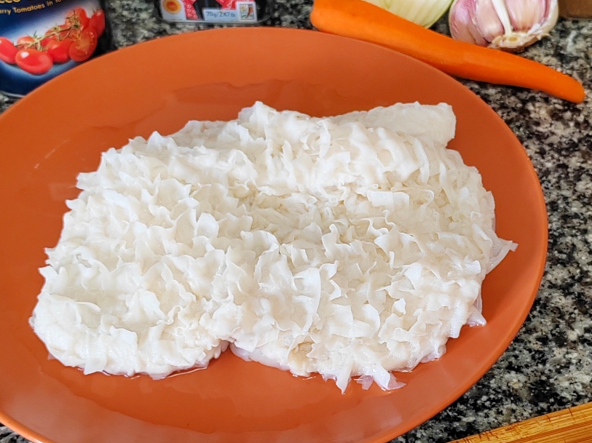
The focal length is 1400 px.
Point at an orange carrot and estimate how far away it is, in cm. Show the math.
Position in the image: (437, 48)
Opposite edges: (315, 6), (582, 95)
Apparent span = √((582 - 315)² + (95 - 6)²) = 281 px
Real span ≈ 13.2 cm
Distance from the camera = focal length · real span / apparent span = 1400 · 13.2 / 281 = 65.8 cm
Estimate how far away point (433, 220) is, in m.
0.550
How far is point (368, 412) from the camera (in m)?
0.509
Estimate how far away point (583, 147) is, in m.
0.653
